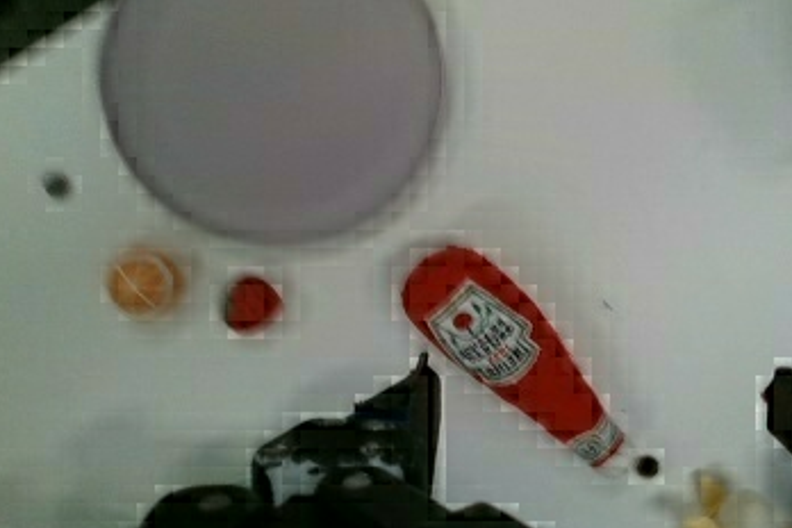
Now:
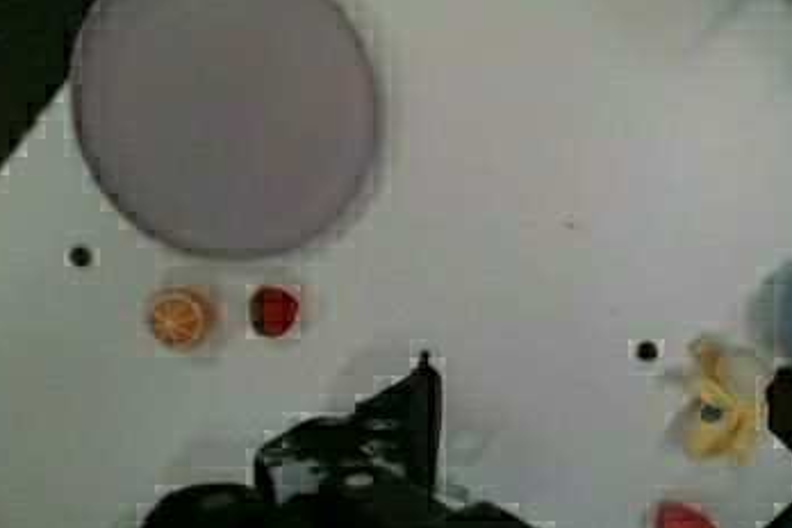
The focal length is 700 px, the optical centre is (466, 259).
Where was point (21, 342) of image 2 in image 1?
out of view
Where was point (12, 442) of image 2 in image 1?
out of view
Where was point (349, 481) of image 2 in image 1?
on the gripper
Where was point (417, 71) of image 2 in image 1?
out of view
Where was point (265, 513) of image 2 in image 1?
on the gripper
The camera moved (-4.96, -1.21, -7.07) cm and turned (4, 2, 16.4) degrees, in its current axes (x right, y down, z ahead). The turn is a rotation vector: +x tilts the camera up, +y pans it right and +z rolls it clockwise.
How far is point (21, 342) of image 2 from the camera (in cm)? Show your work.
Match in image 1: out of view, so can't triangulate
Depth: about 55.7 cm
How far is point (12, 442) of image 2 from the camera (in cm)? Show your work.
Match in image 1: out of view, so can't triangulate
Depth: about 55.6 cm
